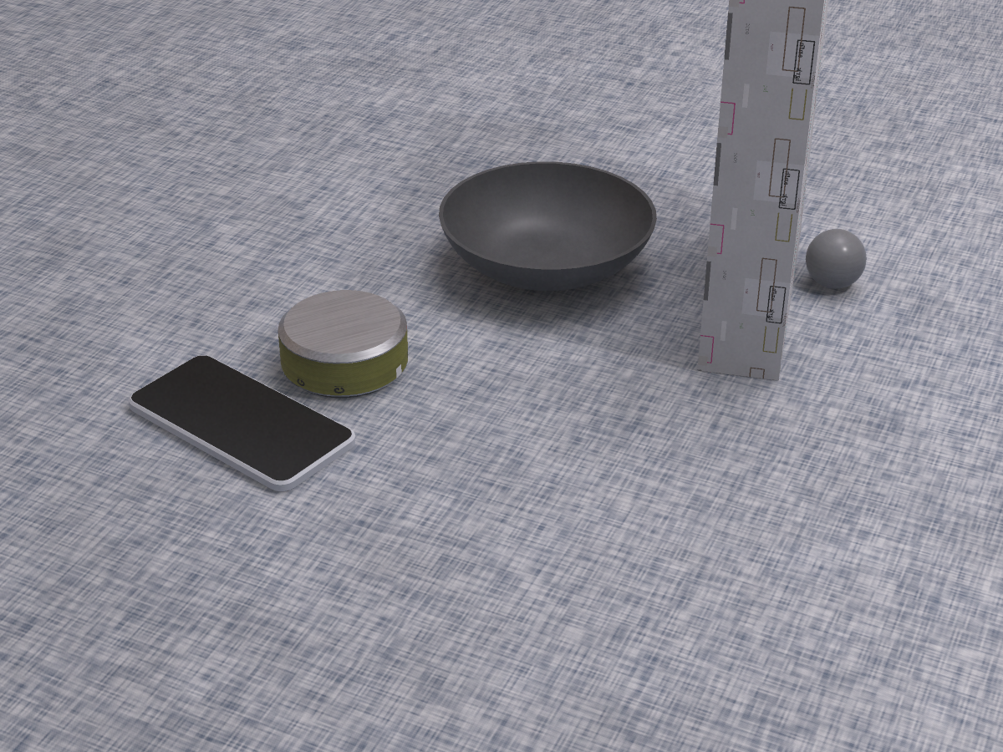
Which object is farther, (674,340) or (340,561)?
(674,340)

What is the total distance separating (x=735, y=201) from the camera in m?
1.058

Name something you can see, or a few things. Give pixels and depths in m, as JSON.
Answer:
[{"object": "phone", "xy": [242, 422], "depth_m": 1.073}, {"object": "ball", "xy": [836, 258], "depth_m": 1.193}]

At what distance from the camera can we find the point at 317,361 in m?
1.090

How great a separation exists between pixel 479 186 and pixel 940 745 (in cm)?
57.8

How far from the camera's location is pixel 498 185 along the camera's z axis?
1.282 metres

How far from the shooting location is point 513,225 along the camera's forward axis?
1.279 meters

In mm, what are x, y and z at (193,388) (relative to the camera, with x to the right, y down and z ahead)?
(-200, 8, 1102)

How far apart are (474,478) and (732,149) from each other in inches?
10.07

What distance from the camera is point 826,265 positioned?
1196 mm

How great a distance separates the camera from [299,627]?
3.058 feet

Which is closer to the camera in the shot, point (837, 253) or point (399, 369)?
point (399, 369)

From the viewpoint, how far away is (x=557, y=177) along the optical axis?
128.9 centimetres

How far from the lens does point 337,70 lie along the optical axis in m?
1.519

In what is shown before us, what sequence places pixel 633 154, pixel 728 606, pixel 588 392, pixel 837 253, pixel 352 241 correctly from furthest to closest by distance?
1. pixel 633 154
2. pixel 352 241
3. pixel 837 253
4. pixel 588 392
5. pixel 728 606

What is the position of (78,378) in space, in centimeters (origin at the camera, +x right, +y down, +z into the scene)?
(-28.0, 0.2, 112.6)

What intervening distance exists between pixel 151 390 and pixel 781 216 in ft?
1.372

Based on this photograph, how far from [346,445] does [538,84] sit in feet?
1.798
